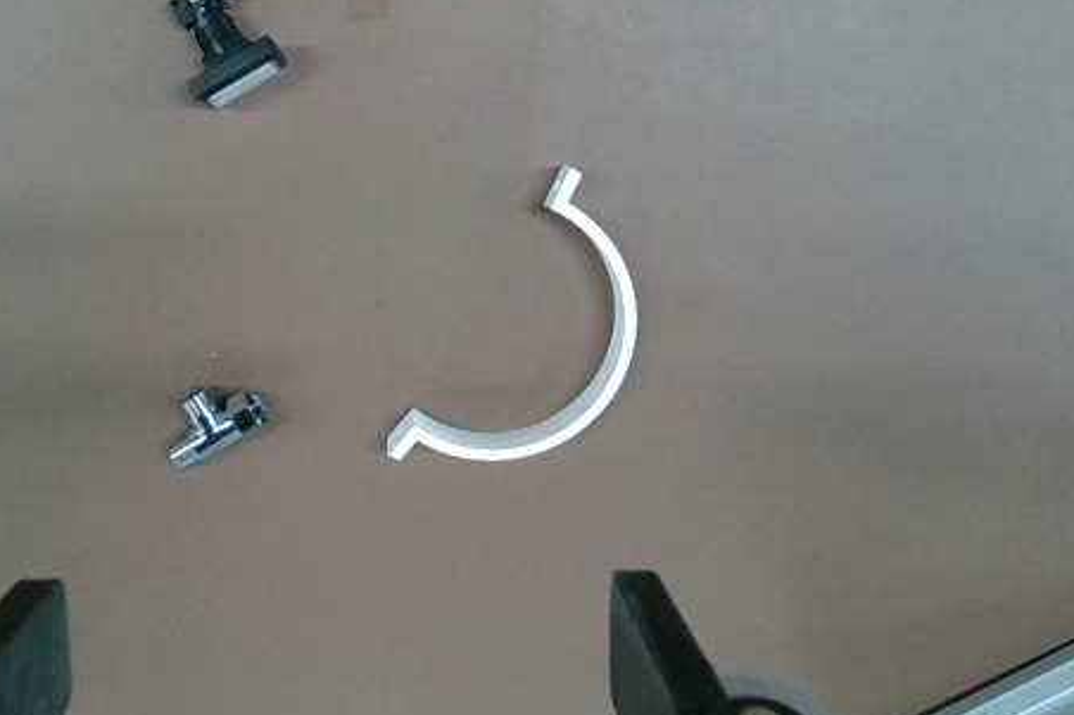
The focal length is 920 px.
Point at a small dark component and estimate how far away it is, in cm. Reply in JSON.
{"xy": [238, 65], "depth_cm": 48.0}
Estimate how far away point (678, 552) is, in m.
0.562
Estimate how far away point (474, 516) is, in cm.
55.5
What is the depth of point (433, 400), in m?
0.542
